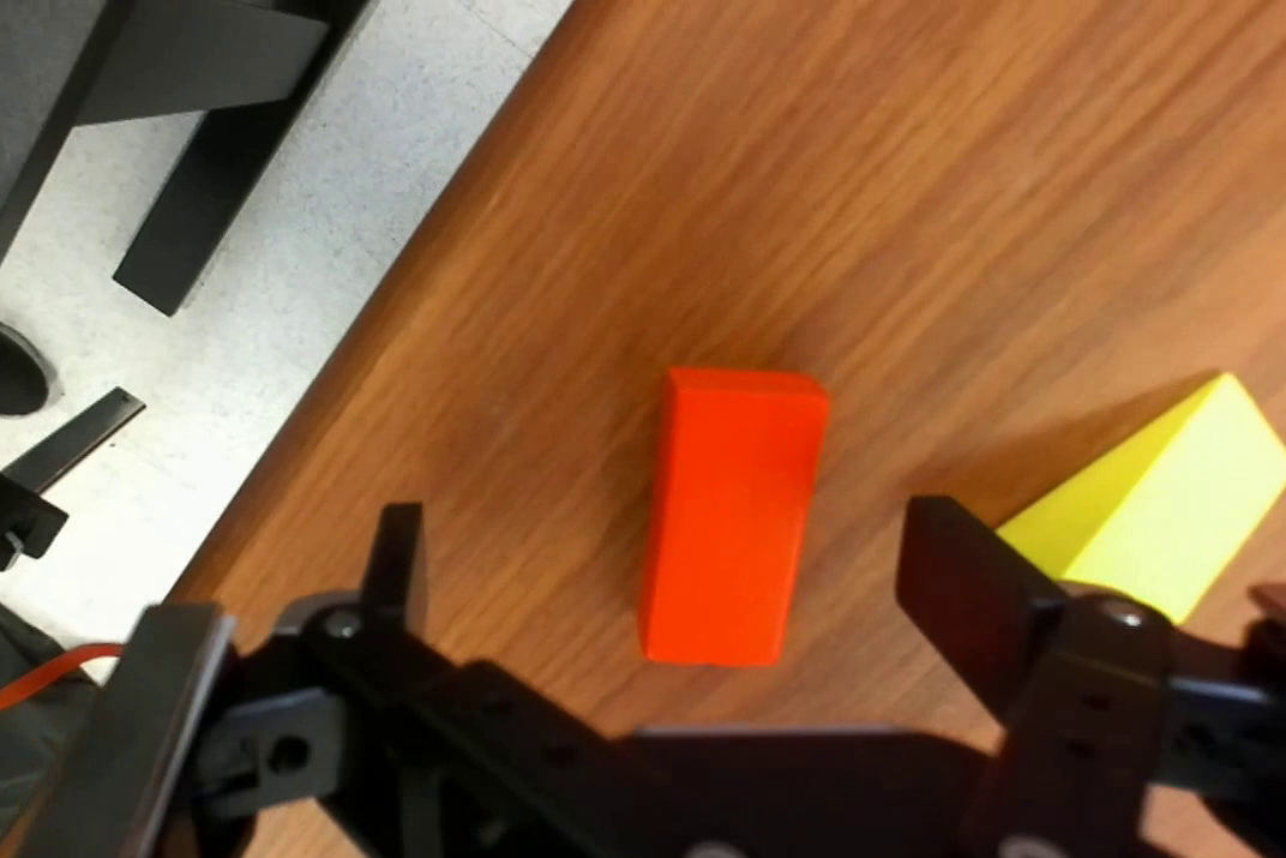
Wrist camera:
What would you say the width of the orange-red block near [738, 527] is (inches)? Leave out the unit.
1.2
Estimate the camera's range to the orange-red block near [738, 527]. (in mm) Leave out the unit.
175
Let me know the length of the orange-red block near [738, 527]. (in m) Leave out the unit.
0.063
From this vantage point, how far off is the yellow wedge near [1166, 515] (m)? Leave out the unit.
0.170
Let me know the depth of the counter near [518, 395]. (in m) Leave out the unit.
0.182
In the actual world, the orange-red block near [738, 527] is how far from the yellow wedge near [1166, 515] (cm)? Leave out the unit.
8.2
